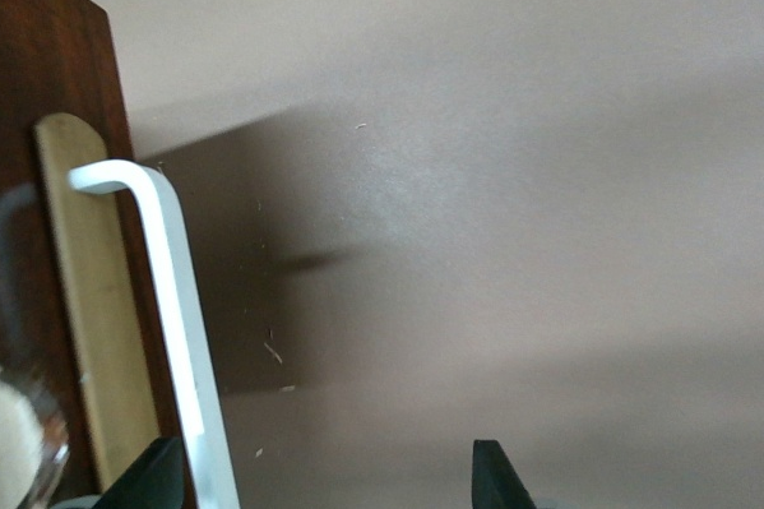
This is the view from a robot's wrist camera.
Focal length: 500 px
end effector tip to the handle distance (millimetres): 116
